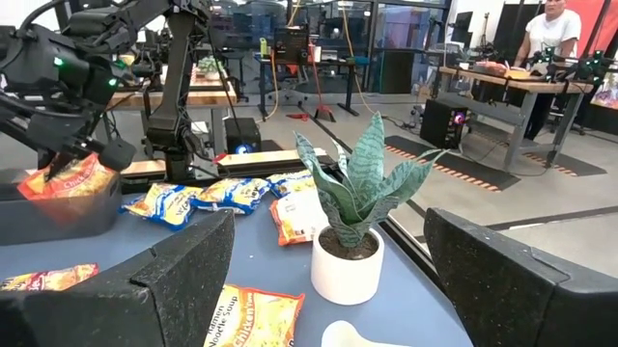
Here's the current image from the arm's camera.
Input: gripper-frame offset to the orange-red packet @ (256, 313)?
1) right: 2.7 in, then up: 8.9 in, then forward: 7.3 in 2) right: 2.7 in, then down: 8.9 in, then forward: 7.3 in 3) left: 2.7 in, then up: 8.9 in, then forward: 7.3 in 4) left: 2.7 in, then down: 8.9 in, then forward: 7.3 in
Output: 4
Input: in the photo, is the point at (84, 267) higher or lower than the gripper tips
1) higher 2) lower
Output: 2
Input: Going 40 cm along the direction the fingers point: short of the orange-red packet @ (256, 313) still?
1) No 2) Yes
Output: 1
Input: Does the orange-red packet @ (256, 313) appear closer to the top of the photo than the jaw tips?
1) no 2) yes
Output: 1
